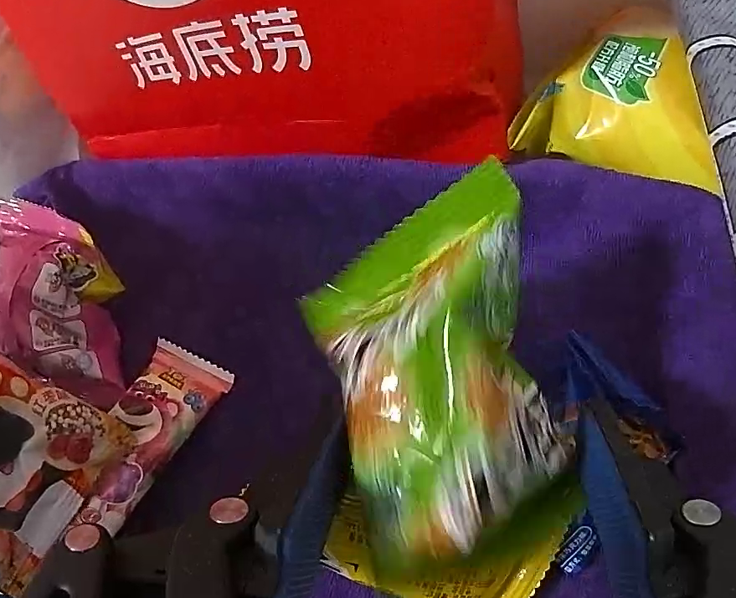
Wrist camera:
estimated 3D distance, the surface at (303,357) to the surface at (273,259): 2.0 inches.
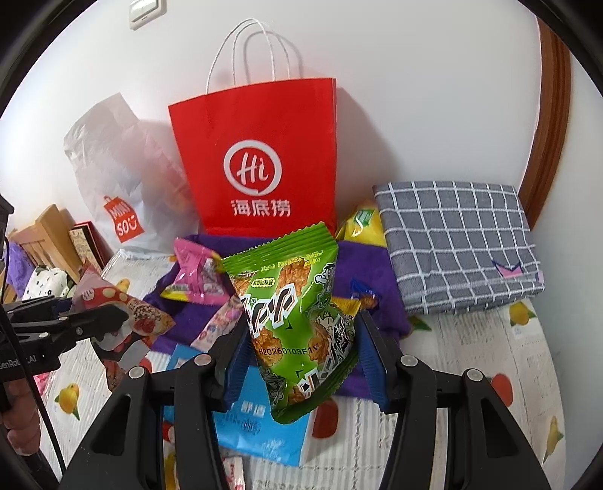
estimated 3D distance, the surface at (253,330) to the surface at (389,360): 2.2 inches.
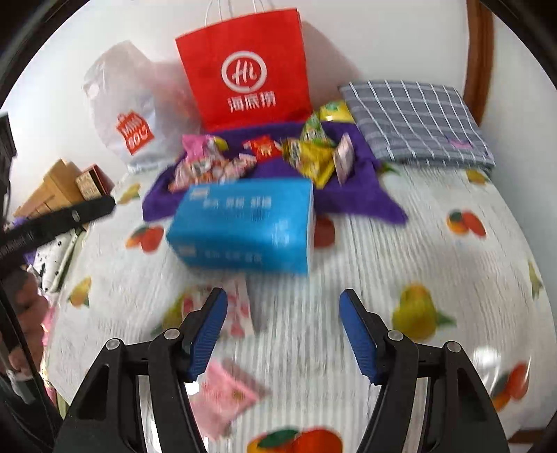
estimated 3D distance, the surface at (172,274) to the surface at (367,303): 9.0 inches.
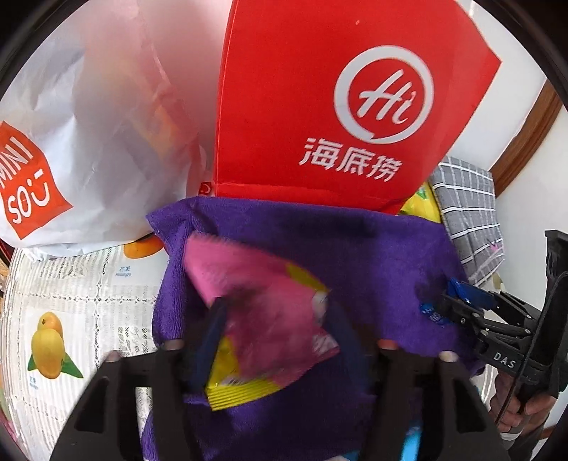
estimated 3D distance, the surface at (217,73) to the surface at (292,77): 4.7 inches.
